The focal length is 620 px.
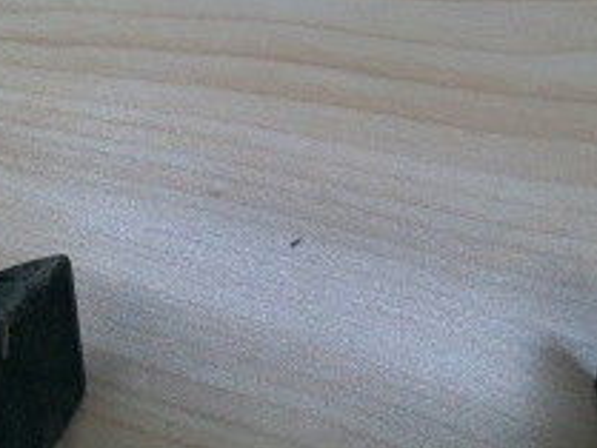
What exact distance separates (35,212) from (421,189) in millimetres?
71

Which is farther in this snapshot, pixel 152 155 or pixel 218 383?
pixel 152 155

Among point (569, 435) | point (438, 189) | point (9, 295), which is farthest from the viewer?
point (438, 189)

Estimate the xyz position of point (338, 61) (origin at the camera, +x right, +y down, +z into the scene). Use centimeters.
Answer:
(0.8, -3.4, 13.3)

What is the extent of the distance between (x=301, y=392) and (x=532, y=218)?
53 mm

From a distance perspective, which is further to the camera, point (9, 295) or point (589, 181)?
point (589, 181)

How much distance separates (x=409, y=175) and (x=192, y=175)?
0.134 ft

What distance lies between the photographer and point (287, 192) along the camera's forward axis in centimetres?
11.6

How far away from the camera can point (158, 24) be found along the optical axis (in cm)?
13.8

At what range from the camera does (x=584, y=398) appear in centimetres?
9.7

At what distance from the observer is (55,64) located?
0.434 feet

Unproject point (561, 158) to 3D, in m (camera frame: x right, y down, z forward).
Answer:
(0.051, -0.013, 0.121)

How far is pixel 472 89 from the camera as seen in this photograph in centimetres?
13.0

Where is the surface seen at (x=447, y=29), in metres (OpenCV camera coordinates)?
(0.032, -0.042, 0.138)

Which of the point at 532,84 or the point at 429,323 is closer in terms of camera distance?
the point at 429,323

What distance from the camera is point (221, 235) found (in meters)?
0.111

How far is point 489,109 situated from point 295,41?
0.142ft

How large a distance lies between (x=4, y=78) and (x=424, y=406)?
10.6 cm

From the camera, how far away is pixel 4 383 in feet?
0.204

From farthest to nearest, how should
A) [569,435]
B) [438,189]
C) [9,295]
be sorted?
1. [438,189]
2. [569,435]
3. [9,295]

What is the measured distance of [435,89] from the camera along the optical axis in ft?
0.426

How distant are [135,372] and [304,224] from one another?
3.9 centimetres

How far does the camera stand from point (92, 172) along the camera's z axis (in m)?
0.118
